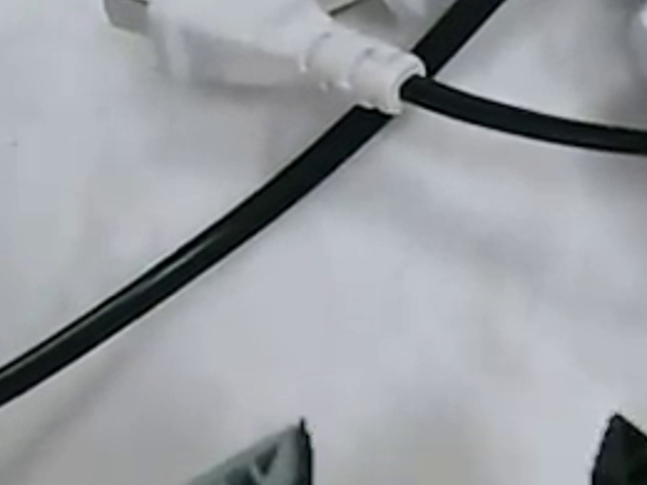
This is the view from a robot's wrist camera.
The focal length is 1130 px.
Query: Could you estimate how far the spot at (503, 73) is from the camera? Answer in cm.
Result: 15.1 cm
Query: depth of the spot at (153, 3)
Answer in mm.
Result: 152 mm
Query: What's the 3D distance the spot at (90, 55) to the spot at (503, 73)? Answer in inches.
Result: 2.5 in
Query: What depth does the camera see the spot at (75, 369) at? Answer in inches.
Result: 6.4 in
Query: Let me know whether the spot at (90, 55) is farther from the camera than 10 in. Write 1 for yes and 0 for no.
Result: 0
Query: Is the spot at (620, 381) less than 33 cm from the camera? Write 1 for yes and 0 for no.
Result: 1
